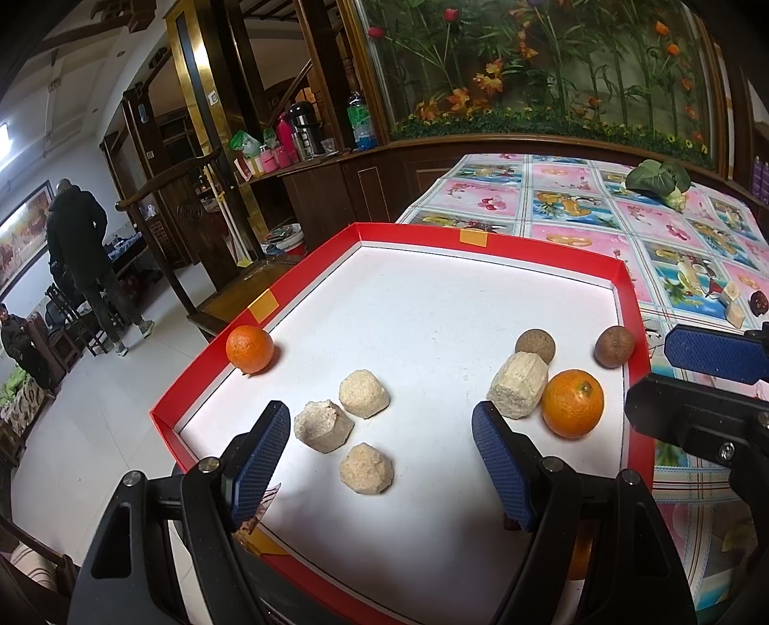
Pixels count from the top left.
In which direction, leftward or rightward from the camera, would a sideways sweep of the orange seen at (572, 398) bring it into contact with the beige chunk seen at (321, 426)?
Leftward.
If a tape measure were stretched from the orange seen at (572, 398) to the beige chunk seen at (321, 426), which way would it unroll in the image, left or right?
Left.
